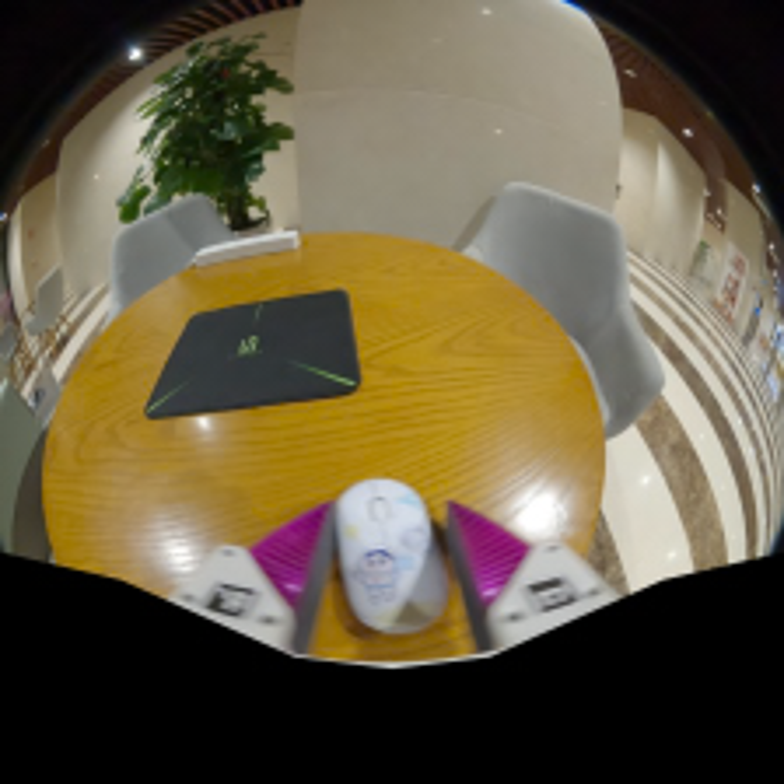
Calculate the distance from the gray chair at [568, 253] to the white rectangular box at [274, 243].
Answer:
36.2 inches
